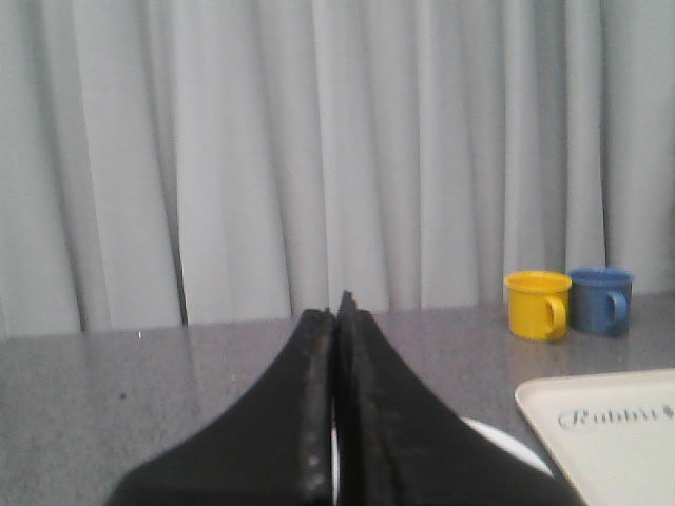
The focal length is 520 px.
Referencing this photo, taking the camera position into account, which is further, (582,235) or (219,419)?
(582,235)

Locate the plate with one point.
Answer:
[506,442]

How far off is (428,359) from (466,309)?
0.176 m

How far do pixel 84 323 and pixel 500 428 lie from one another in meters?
0.599

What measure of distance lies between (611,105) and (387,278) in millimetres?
403

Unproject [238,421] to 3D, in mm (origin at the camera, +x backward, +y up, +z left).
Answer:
(-72, -27, 14)

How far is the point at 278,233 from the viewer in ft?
2.428

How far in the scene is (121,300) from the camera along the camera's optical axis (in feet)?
2.454

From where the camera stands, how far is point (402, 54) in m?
0.717

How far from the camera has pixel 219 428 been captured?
0.230 ft

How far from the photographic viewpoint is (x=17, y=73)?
2.267ft

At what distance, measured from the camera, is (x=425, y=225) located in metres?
0.751

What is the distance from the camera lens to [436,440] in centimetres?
6.9

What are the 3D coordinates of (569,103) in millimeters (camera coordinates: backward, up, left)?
(-737, 178, -326)

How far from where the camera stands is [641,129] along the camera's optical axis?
73.0 cm

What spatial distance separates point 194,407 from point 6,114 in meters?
0.479

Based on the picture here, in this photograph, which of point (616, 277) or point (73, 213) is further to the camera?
point (73, 213)

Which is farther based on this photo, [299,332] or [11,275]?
[11,275]
